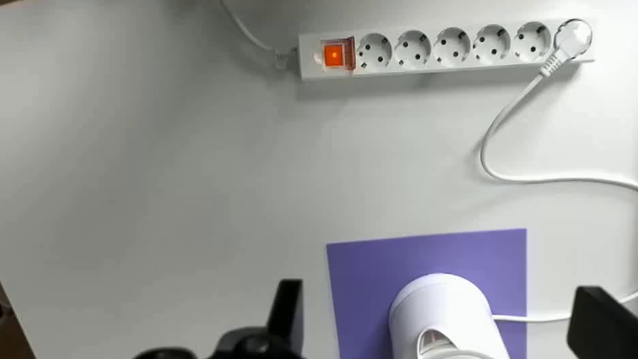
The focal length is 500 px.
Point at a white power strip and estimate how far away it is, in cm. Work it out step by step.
Location: (477, 46)
Endpoints: (298, 56), (553, 41)
Size in pixels = √((553 − 298)² + (56 − 41)²) = 255 px
Actual size ≈ 27.7 cm
Distance from the camera = focal length × actual size ÷ size in pixels = 500 × 27.7 ÷ 255 = 54.3 cm
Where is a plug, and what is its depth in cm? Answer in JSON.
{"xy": [574, 36], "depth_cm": 52.5}
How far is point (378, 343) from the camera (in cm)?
70.0
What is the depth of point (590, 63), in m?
0.569
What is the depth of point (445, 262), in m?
0.656
